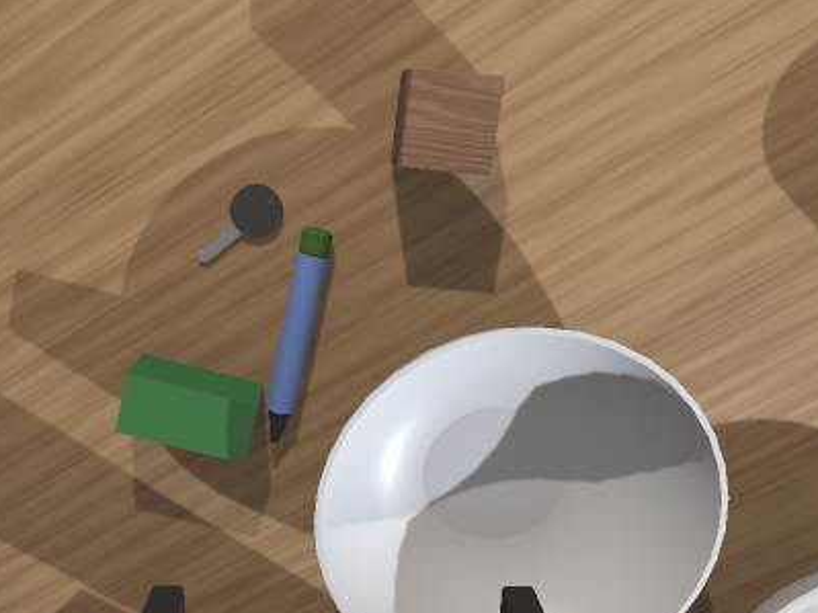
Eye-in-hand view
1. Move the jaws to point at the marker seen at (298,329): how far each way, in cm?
Just 2.1 cm left and 0.4 cm up.
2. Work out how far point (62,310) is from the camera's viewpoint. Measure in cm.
That's 39.2 cm.
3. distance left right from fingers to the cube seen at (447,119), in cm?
Looks like 4.5 cm right.
